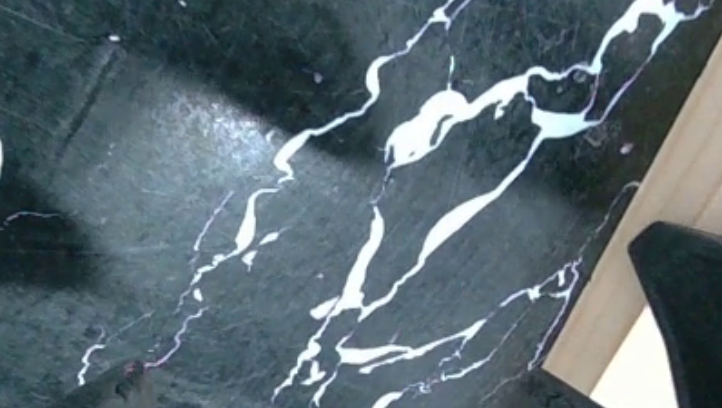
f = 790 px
Checking pixel (x=465, y=399) against pixel (x=595, y=136), the farther from the camera turns out to be pixel (x=465, y=399).
For pixel (x=465, y=87) versus pixel (x=672, y=222), closer to the camera is pixel (x=465, y=87).
The vector from pixel (x=672, y=222) to pixel (x=713, y=35) has a length of 0.045 m.
Pixel (x=507, y=165) lies at roughly 0.183 m from the camera.
Pixel (x=713, y=35) is at a depth of 0.186 m.
Going straight from pixel (x=507, y=165) to pixel (x=595, y=136) covers 0.024 m.
Pixel (x=403, y=359) and pixel (x=465, y=87) are 0.079 m apart.
The distance between the lens and pixel (x=403, y=359) is 0.208 m.
